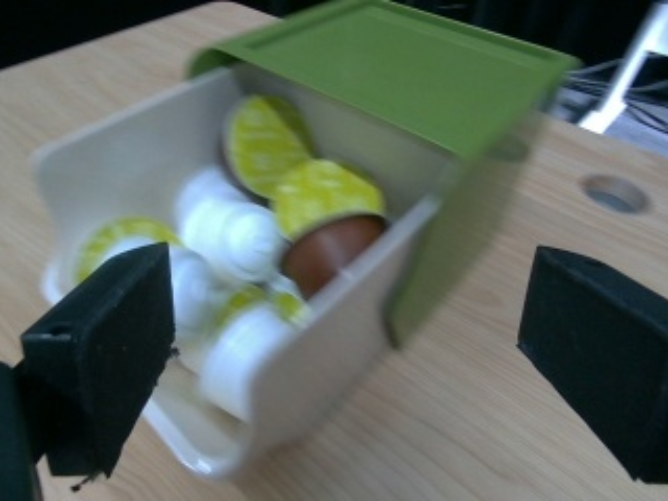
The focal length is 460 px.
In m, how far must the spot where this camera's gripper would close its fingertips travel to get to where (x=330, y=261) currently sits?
0.07

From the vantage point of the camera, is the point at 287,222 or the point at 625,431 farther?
the point at 287,222

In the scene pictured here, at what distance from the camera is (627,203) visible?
1.262 ft

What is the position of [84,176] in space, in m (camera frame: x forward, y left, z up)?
(0.197, 0.113, 0.033)

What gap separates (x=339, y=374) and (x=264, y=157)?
0.11 m

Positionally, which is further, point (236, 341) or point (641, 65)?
point (641, 65)

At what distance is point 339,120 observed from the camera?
22.5 centimetres

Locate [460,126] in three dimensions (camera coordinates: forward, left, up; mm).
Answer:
(186, -50, 50)

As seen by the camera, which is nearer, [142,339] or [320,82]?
[142,339]

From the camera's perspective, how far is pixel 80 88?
43.3 cm

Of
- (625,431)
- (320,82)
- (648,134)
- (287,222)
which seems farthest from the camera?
(648,134)

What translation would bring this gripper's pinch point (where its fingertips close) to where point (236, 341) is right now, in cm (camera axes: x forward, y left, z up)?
(6.4, 3.9, -2.9)

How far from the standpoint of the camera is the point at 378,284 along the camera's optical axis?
6.65 inches

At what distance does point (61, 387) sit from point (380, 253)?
0.358 feet

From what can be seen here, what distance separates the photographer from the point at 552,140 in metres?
0.43

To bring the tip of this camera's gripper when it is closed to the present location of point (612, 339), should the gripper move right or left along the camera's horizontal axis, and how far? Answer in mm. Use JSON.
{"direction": "right", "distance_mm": 43}

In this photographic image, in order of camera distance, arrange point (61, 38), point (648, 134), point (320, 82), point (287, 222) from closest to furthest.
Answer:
point (320, 82), point (287, 222), point (61, 38), point (648, 134)

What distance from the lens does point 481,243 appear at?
0.941 ft

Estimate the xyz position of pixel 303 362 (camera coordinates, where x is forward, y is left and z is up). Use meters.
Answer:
(0.155, 0.011, -0.038)

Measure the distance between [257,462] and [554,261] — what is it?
0.570 feet

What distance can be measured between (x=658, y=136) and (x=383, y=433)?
1925mm

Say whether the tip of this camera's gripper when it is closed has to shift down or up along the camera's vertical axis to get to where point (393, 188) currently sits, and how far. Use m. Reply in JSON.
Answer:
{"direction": "up", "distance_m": 0.037}

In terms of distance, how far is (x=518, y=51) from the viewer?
0.801 feet

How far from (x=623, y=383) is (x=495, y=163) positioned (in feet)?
0.49

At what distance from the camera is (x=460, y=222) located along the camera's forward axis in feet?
0.69

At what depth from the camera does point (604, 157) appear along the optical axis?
0.41m

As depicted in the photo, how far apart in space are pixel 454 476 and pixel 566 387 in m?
0.15
